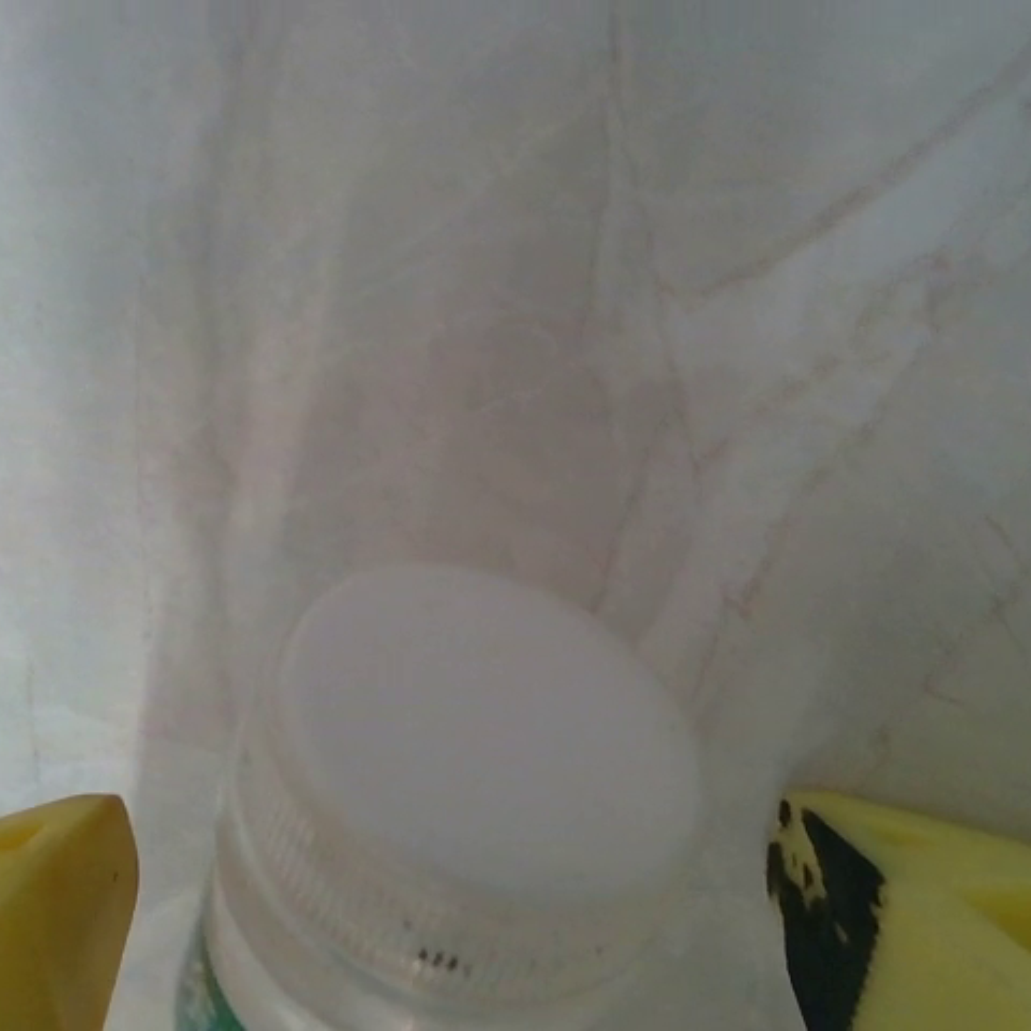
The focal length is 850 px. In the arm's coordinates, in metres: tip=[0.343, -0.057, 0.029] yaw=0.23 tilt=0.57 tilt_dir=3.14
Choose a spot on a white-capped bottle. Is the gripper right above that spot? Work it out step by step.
White-capped bottle: pixel (482, 752)
Where the gripper would land: (476, 807)
Error right in the picture ≈ -0.002 m
Error up in the picture ≈ 0.005 m
Picture right, in the arm's axes = (cos(yaw), sin(yaw)) = (cos(0.23), sin(0.23)) = (0.974, 0.228)
Picture up, in the arm's axes = (-sin(yaw), cos(yaw)) = (-0.228, 0.974)
Move = error right × picture right + error up × picture up = -0.002 × (0.974, 0.228) + 0.005 × (-0.228, 0.974) = (-0.003, 0.004) m
Target = tip + move = (0.343, -0.057) + (-0.003, 0.004) = (0.340, -0.053) m
Distance to move = √((-0.003)² + 0.004²) = 0.005 m
Lined up (within 0.02 m)? 0.005 < 0.02, so yes
